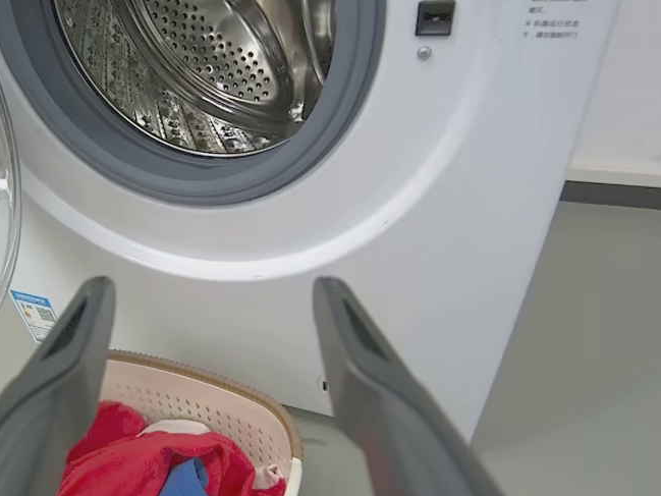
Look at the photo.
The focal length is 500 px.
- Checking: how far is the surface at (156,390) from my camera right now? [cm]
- 54.4 centimeters
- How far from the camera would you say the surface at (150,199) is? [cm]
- 48.2 centimeters
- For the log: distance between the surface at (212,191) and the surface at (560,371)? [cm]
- 53.2 centimeters
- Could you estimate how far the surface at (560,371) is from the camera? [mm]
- 736 millimeters
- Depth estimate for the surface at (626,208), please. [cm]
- 102.4 centimeters
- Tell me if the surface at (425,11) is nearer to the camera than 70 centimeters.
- yes
